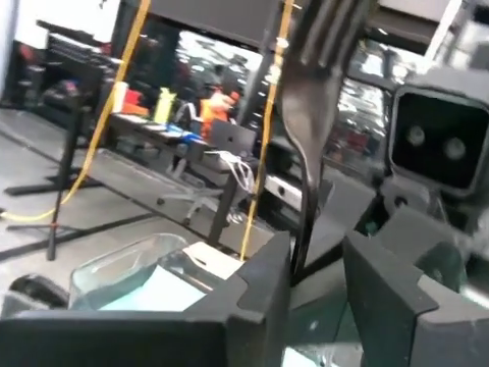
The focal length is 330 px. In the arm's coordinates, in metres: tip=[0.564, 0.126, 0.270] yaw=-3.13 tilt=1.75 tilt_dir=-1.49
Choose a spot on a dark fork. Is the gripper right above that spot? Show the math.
Dark fork: pixel (326, 35)
Where the gripper would land: (294, 296)
Offset right in the picture ≈ -0.021 m (measured parallel to the ground, though from here the point appears right of the landing spot)
Offset up in the picture ≈ 0.002 m
Picture right, in the arm's axes = (cos(yaw), sin(yaw)) = (cos(-3.13), sin(-3.13)) = (-1.000, -0.012)
Picture up, in the arm's axes = (-sin(yaw), cos(yaw)) = (0.012, -1.000)
Move = offset right × picture right + offset up × picture up = -0.021 × (-1.000, -0.012) + 0.002 × (0.012, -1.000) = (0.021, -0.002) m
Target = tip + move = (0.564, 0.126) + (0.021, -0.002) = (0.585, 0.124) m
Length of the move = √(0.021² + (-0.002)²) = 0.021 m
Lined up (within 0.02 m)? 0.021 ≥ 0.02, so no
